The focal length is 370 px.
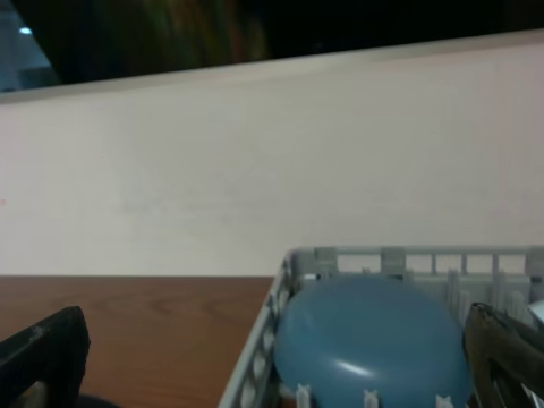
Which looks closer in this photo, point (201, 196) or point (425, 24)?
point (425, 24)

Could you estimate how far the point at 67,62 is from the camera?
0.682 metres

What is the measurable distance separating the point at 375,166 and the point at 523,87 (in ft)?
0.758

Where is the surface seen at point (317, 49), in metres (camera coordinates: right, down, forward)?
(0.074, -0.247, 0.584)

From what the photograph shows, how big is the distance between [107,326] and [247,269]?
0.248 metres

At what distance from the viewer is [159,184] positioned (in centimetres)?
67.0

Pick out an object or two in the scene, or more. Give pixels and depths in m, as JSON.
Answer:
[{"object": "plain white wall", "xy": [280, 170], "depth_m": 0.616}]

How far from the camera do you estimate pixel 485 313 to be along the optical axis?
8.6cm

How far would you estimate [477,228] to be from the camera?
1.889ft

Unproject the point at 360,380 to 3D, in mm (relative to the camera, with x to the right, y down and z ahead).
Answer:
(74, 146, 304)

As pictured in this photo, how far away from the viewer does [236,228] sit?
2.171 feet

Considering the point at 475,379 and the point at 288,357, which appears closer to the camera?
the point at 475,379

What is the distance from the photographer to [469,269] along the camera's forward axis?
52.7 cm

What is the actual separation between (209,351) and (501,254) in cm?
41.2

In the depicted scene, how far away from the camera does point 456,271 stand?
0.474 meters

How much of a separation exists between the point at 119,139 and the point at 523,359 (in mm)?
689

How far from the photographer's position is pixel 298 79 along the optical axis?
1.880 ft
